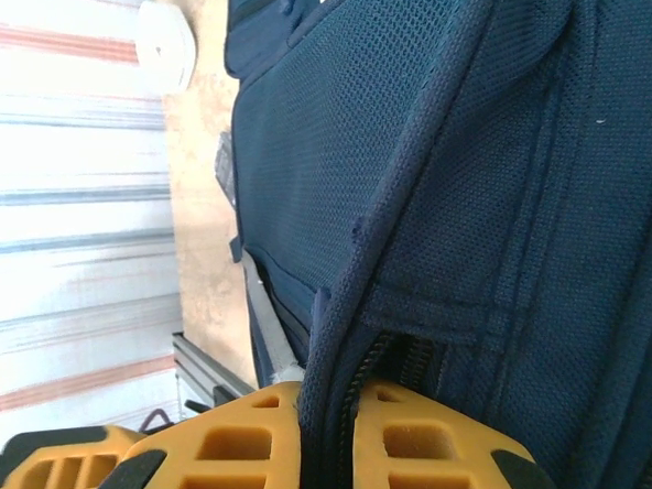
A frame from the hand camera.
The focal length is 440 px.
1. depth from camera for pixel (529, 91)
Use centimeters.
7.6 cm.
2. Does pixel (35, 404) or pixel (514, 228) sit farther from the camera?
Pixel (35, 404).
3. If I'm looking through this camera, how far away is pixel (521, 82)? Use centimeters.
7.5 cm.
